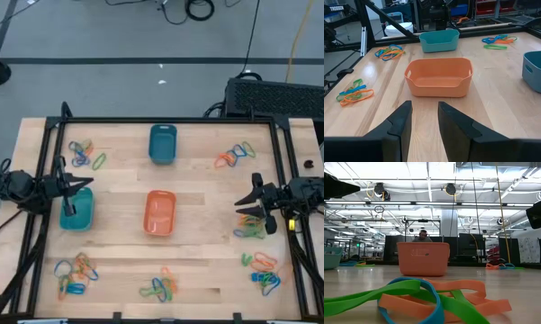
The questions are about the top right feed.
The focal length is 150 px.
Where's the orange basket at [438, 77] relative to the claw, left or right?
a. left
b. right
b
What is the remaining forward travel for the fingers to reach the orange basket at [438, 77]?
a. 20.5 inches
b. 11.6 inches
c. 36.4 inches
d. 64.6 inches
b
